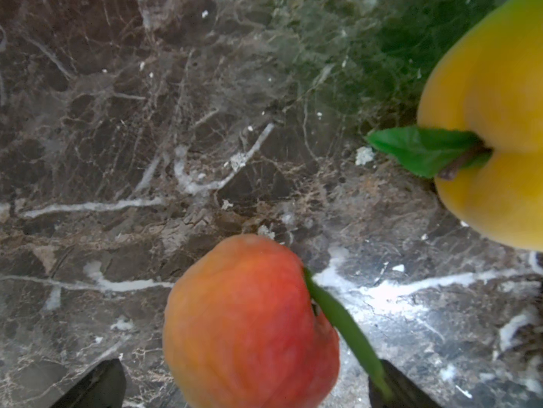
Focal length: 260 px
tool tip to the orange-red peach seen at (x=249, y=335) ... 2.9cm.
